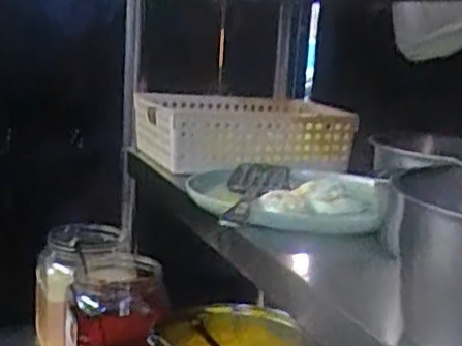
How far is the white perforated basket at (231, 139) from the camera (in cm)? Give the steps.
Edges: (133, 129), (354, 139)
Actual span ≈ 32.9 cm
Span in pixels = √((354 − 133)² + (139 − 129)²) = 221 px
Focal length ≈ 700 px
Depth = focal length × actual span ÷ span in pixels = 700 × 32.9 ÷ 221 = 104.2 cm
